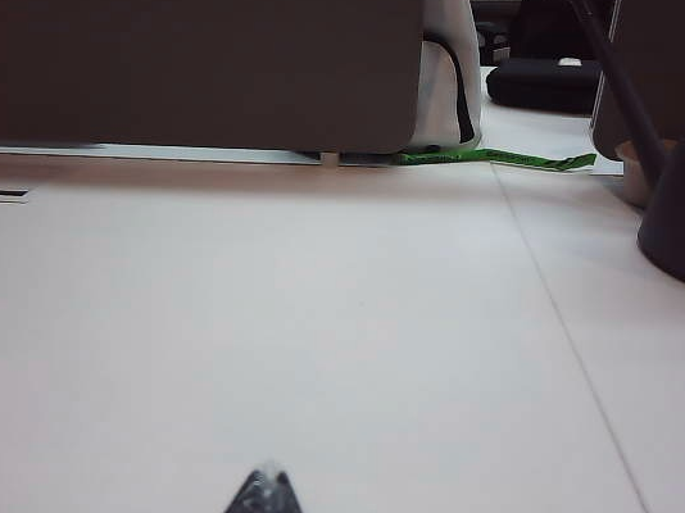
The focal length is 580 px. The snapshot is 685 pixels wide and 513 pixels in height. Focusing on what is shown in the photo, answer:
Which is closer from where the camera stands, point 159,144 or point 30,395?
point 30,395

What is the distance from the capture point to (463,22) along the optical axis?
2.351ft

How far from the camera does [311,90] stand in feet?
2.173

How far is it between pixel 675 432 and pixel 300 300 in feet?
0.824

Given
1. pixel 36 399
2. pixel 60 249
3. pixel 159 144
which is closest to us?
pixel 36 399

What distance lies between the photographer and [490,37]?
3.196m

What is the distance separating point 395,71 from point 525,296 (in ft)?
1.032

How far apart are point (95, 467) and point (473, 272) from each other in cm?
31.5

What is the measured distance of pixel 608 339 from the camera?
0.410 meters

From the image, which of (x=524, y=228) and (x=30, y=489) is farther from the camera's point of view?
(x=524, y=228)

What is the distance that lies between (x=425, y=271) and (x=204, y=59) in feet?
1.198

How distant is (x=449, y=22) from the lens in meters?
0.707

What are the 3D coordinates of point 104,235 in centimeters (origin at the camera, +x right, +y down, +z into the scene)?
(-22.2, -2.0, 53.8)

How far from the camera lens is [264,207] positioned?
1.982 feet

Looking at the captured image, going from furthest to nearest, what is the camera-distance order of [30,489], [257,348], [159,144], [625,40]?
1. [159,144]
2. [625,40]
3. [257,348]
4. [30,489]

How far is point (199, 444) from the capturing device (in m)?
0.316

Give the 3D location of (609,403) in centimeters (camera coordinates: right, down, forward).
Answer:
(15.7, 8.6, 35.3)

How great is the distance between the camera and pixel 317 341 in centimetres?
40.0

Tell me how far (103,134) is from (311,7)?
29.9cm

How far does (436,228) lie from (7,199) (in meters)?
0.453

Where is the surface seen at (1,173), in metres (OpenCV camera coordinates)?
(-0.404, -0.098, 0.681)

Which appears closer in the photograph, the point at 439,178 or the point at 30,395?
the point at 30,395

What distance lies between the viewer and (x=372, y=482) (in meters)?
0.296
